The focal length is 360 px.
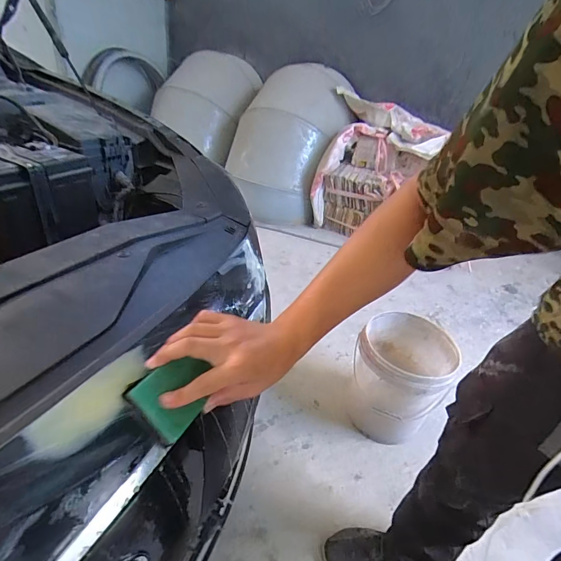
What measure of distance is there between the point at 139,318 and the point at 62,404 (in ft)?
0.45

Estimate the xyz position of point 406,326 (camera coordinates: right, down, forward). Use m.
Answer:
(0.427, 0.157, 1.218)

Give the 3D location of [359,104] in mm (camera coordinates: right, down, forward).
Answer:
(523, -1155, 2367)

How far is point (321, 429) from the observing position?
1.18 metres

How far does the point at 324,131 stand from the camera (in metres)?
2.26

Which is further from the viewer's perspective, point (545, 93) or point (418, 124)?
point (418, 124)

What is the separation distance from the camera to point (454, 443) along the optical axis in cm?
63.5

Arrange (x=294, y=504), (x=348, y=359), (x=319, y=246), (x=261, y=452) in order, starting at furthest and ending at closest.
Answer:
(x=319, y=246) > (x=348, y=359) > (x=261, y=452) > (x=294, y=504)

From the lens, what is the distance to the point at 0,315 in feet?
1.30

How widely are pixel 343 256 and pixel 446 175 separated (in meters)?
0.14

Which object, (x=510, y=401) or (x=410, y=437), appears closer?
(x=510, y=401)

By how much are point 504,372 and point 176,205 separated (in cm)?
71.7

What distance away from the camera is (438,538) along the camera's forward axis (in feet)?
2.42

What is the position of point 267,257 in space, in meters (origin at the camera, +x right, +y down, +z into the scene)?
(-0.068, -0.118, 1.885)

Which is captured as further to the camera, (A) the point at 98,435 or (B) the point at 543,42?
(A) the point at 98,435

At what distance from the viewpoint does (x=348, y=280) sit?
420 millimetres

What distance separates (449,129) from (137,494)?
2.50 metres

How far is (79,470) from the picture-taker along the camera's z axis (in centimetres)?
32.0

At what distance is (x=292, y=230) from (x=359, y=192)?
1.539 feet

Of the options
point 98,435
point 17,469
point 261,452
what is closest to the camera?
point 17,469

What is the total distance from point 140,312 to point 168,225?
0.749 ft

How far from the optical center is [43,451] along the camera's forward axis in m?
0.31

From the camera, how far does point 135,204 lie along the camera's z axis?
2.751ft
